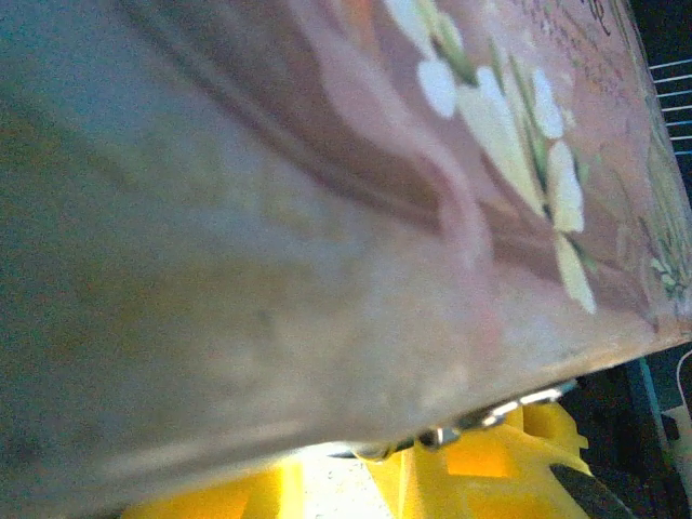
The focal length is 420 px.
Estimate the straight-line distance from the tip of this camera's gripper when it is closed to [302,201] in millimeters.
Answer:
58

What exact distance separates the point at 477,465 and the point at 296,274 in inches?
1.78

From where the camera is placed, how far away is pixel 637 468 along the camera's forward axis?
4.90 inches

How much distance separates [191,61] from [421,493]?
59 millimetres

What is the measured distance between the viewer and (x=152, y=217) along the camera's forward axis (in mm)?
42

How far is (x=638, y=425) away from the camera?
5.13 inches

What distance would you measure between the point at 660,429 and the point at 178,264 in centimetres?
15.3

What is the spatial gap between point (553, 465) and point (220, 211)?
5.8 cm

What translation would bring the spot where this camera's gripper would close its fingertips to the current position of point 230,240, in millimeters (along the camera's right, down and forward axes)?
(-14, -36, -47)

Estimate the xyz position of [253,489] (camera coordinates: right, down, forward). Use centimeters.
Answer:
(-1.3, 3.2, 5.7)

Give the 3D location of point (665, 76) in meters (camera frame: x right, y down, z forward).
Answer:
(0.409, -0.234, 0.533)

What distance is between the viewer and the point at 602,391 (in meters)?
0.136

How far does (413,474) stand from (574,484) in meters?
0.021

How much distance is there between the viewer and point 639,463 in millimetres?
125

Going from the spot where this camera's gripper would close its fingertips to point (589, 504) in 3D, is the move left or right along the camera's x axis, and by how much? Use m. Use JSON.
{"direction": "right", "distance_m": 0.029}

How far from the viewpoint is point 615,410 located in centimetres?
13.2

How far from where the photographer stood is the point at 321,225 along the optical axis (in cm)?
5.4

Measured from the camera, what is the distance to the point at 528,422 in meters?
0.131

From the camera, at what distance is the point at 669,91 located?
1.741 feet

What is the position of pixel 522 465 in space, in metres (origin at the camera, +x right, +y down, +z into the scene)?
(0.026, 0.030, 0.060)

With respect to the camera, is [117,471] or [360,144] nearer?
[117,471]
